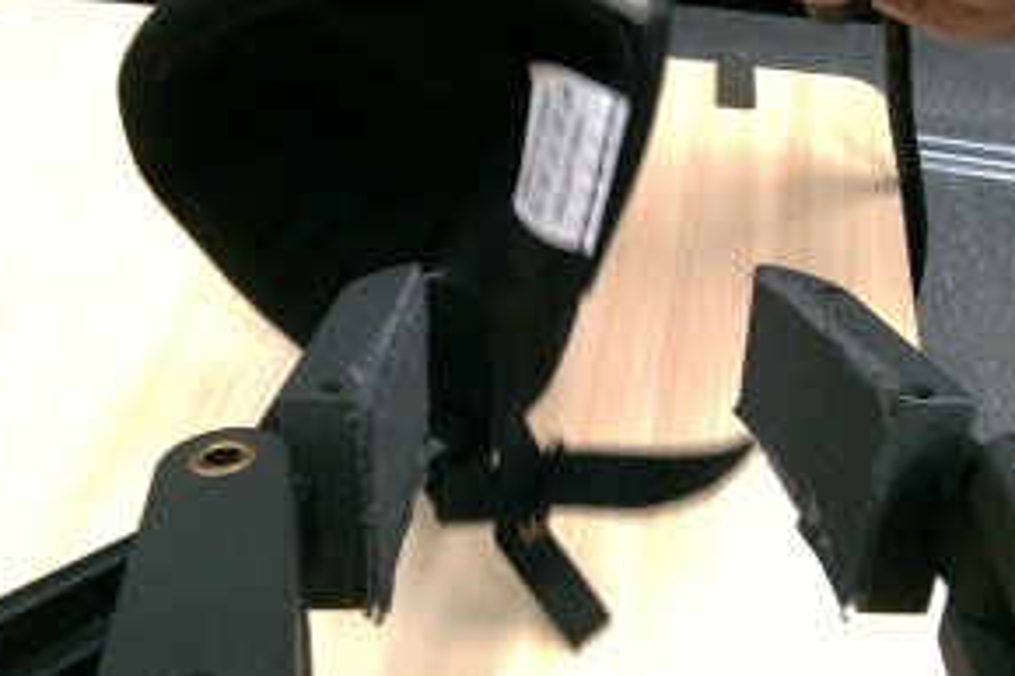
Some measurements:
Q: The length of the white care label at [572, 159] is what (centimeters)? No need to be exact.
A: It measures roughly 4 cm.
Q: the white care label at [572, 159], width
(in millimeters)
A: Something like 23 mm.
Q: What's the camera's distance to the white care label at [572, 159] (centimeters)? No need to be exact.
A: 18 cm or so.
